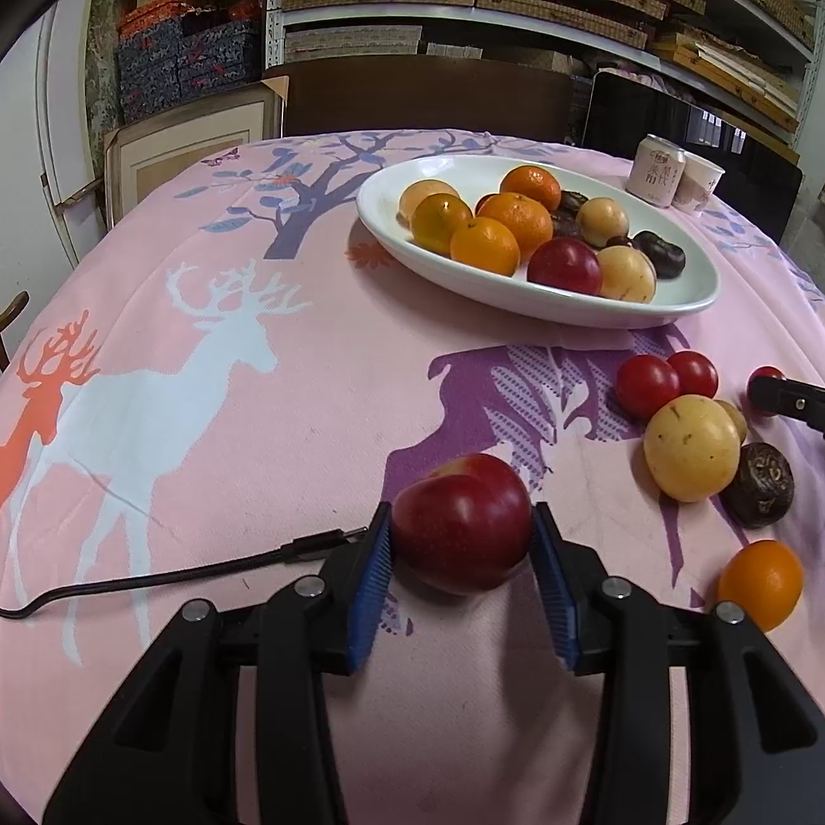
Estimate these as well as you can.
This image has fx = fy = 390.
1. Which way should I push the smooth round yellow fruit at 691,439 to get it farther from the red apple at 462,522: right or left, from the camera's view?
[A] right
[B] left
[A]
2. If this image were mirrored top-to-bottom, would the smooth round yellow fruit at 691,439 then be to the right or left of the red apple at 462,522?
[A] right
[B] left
[A]
